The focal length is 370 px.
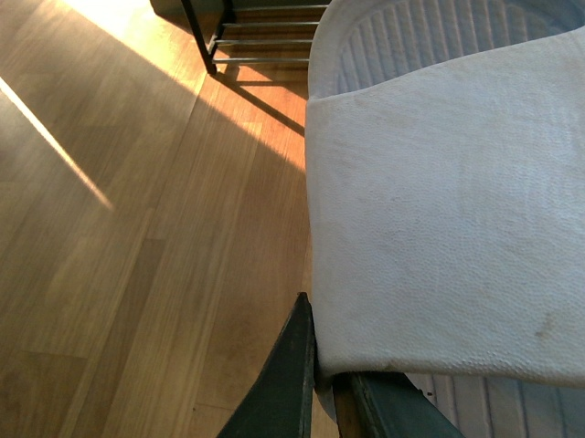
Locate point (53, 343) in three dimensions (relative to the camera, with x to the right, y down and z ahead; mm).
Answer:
(-348, 175, 524)

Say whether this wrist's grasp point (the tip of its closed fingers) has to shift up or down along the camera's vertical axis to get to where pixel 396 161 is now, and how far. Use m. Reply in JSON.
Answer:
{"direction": "up", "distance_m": 0.036}

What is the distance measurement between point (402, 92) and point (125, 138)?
70.6 cm

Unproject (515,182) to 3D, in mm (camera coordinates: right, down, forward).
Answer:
(41, -7, 66)

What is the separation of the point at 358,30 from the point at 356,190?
6.5cm

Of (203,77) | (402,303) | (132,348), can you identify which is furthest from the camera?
(203,77)

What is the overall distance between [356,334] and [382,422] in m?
0.016

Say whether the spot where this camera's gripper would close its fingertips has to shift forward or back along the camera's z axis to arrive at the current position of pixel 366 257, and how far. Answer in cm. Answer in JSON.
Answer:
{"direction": "back", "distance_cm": 2.9}

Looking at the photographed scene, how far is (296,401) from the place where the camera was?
60 millimetres

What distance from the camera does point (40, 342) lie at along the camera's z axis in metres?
0.527

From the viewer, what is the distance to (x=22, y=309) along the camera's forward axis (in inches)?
21.89

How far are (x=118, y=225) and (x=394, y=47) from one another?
58.4 cm

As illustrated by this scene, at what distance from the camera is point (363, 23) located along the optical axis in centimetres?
11.2

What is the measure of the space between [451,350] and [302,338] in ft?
0.088

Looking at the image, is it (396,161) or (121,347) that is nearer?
(396,161)

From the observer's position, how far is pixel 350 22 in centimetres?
11.2

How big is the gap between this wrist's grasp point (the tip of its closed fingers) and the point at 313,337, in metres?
0.029

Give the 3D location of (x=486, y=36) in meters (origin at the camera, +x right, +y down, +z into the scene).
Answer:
(0.058, -0.057, 0.109)

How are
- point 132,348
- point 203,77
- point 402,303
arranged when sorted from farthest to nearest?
1. point 203,77
2. point 132,348
3. point 402,303

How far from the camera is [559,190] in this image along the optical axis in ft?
0.208

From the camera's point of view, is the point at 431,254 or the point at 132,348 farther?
the point at 132,348

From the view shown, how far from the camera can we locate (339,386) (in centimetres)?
6.8

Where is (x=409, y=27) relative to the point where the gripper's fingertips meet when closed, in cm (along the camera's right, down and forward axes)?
(2.8, -8.3, 1.1)

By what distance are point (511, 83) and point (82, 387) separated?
586 mm

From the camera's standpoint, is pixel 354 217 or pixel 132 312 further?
pixel 132 312

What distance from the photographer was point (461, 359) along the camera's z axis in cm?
5.9

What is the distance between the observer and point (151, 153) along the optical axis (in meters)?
0.660
